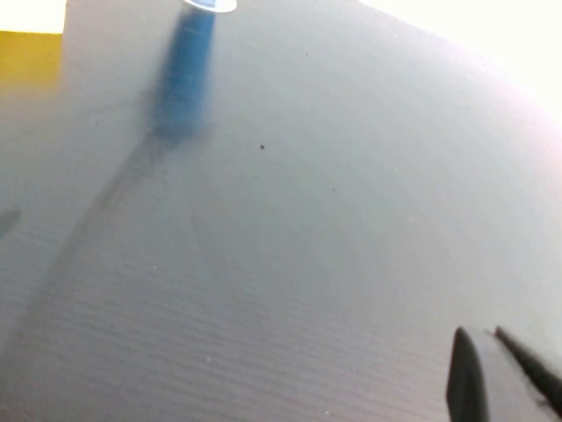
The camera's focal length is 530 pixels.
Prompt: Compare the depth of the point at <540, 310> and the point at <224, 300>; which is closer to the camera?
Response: point at <224, 300>

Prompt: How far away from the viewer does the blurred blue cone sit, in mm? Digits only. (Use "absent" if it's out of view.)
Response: 305

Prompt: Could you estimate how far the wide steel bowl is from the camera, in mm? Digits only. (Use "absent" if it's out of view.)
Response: absent

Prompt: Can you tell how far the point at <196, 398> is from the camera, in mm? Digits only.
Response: 169

